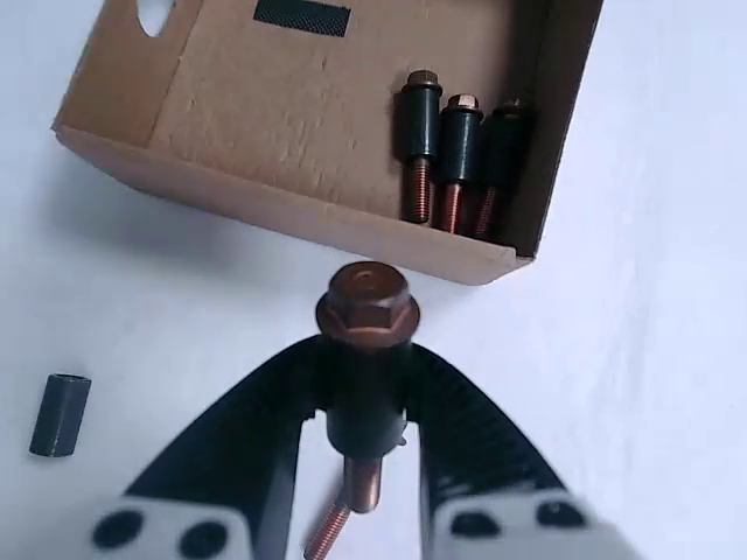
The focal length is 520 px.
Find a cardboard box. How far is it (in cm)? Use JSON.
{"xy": [292, 105], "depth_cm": 27.1}
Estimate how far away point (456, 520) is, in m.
0.076
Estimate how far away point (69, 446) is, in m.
0.233
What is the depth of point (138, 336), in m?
0.250
